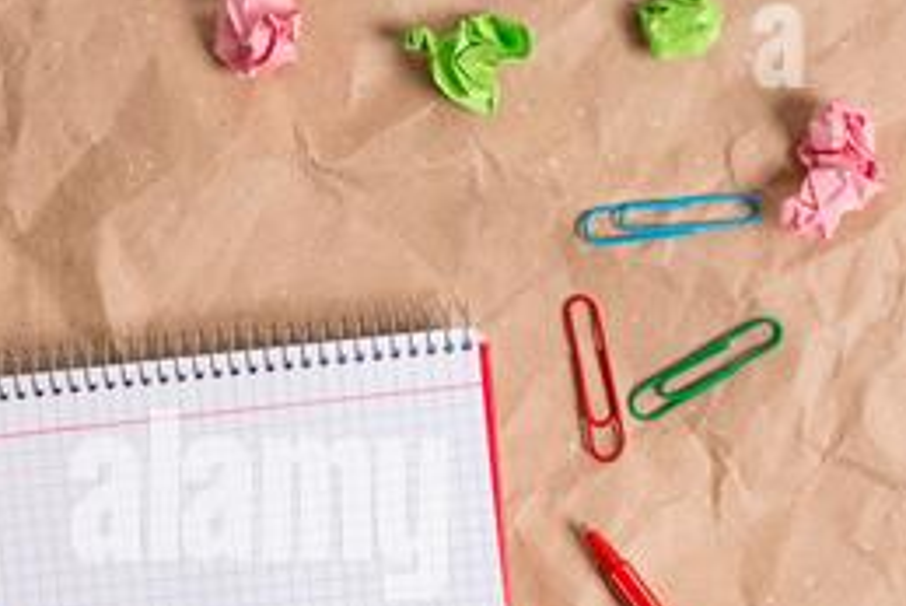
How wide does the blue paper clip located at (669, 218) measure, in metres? 0.010 m.
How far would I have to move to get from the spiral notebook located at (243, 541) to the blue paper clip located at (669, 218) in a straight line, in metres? 0.145 m.
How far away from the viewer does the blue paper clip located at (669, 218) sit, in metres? 0.667 m.
